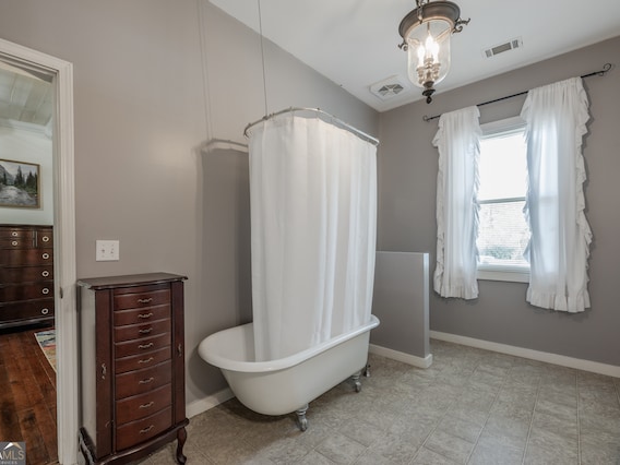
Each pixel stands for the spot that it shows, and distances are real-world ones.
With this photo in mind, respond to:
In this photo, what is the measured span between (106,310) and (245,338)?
1.04 metres

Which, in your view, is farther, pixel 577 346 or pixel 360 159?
pixel 577 346

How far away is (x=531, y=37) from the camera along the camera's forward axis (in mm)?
2457

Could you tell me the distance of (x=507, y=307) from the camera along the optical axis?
2.95m

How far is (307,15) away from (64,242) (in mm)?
2212

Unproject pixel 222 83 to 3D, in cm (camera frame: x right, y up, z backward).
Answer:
(-65, 110, -212)

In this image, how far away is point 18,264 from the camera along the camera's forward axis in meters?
3.48

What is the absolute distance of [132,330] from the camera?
1.29 metres

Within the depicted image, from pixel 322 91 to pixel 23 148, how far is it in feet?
13.4

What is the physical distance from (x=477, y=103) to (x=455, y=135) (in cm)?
39

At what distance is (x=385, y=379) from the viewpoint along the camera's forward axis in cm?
240

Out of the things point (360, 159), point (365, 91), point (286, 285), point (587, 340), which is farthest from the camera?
point (365, 91)

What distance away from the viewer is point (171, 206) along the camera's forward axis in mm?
1827

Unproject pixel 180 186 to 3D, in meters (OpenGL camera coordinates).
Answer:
(-0.85, 0.30, -1.87)

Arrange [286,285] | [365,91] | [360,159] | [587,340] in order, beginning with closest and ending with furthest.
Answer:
[286,285]
[360,159]
[587,340]
[365,91]

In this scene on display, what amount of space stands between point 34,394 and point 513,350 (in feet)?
13.6

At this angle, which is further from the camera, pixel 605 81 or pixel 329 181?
pixel 605 81

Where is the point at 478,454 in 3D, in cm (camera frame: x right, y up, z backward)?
(90, -119, -156)

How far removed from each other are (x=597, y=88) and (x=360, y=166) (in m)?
2.28

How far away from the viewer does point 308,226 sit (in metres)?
1.73

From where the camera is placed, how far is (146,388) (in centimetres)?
134

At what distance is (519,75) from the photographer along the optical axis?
2886 millimetres

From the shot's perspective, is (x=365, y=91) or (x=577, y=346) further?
(x=365, y=91)
